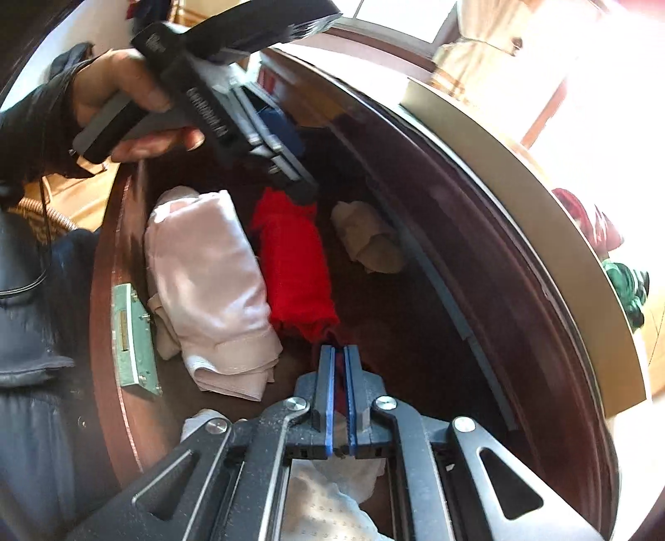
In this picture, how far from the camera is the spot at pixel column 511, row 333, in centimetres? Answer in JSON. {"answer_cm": 10.7}
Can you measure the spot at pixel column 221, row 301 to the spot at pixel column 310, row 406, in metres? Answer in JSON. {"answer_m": 0.110}
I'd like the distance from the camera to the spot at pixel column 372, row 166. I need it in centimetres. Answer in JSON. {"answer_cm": 17.2}
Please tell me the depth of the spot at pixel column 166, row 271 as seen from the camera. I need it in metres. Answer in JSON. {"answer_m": 0.152}
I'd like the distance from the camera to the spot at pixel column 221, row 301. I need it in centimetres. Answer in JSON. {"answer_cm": 16.0}
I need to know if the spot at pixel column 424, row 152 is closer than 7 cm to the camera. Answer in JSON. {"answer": false}
